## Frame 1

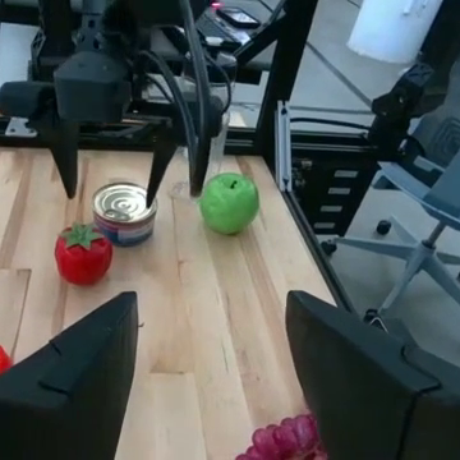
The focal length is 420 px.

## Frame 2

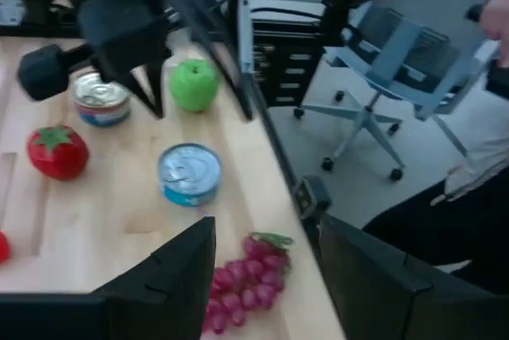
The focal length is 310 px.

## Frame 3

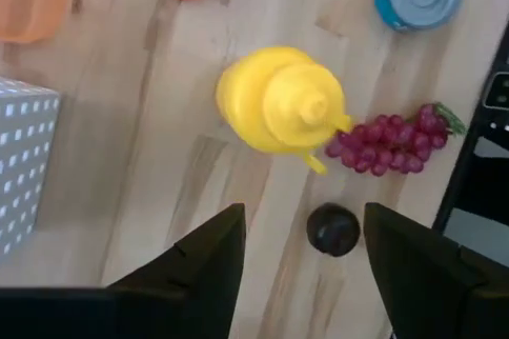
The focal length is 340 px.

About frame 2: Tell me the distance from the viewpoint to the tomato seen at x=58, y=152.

36.0 cm

